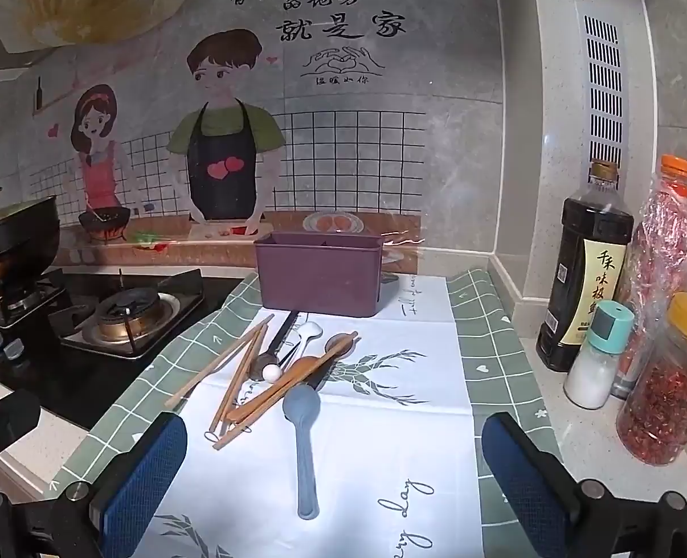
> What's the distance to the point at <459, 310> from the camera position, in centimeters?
roughly 52.7 centimeters
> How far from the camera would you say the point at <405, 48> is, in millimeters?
roughly 514 millimeters
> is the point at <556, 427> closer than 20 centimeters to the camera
no
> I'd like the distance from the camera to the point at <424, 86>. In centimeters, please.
roughly 53.7 centimeters
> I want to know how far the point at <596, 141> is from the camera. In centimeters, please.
roughly 34.6 centimeters
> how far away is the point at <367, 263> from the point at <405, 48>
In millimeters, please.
roughly 396 millimeters
